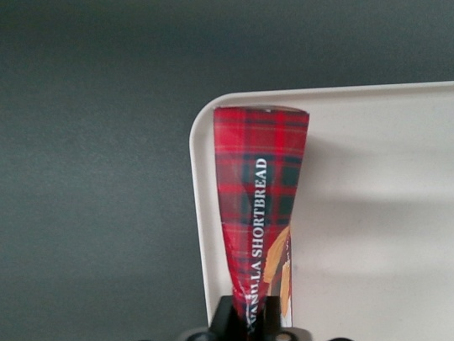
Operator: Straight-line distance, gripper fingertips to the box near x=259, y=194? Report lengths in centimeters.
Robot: 6.8
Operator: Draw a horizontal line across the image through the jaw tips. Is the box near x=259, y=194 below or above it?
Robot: above
